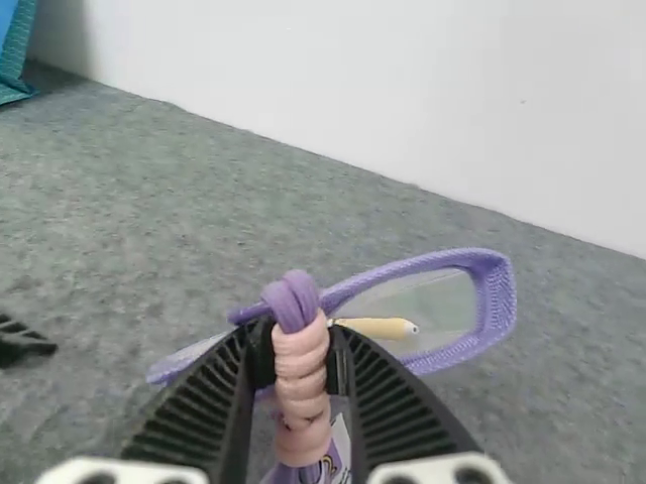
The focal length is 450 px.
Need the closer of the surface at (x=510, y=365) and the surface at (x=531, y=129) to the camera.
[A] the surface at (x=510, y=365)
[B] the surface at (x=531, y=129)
A
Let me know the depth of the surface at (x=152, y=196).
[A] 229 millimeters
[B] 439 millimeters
B
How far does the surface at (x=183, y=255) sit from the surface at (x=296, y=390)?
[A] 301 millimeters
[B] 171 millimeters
A
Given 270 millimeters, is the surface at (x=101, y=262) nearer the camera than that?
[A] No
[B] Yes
A
